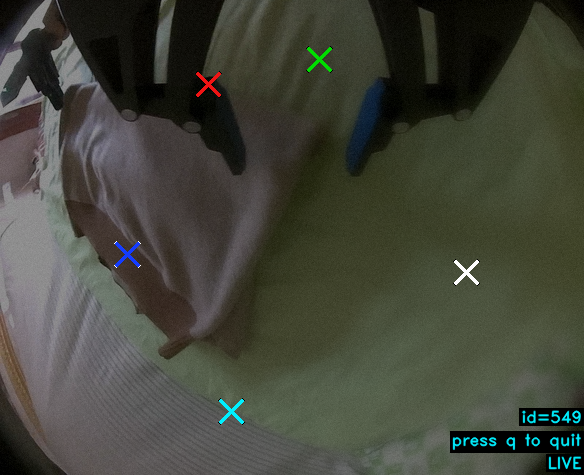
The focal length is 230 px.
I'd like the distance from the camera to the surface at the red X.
Around 6.5 cm.
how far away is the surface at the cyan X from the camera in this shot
Around 28.6 cm.
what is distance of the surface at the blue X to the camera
Around 25.1 cm.
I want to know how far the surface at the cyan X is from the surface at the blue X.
Around 30.4 cm.
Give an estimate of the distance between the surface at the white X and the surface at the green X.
Around 20.6 cm.
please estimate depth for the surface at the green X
Around 13.5 cm.
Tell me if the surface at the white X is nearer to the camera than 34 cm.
Yes.
